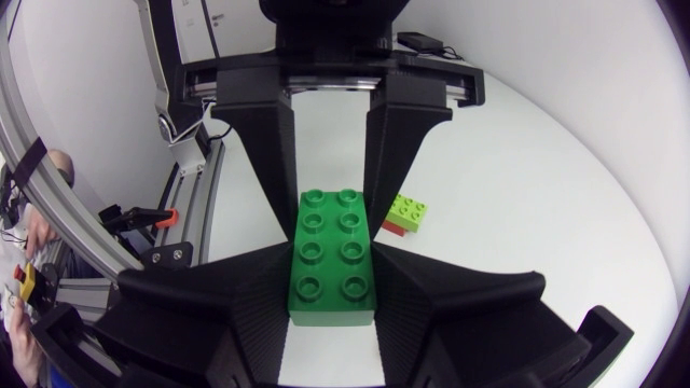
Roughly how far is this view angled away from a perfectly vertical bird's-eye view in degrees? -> 43
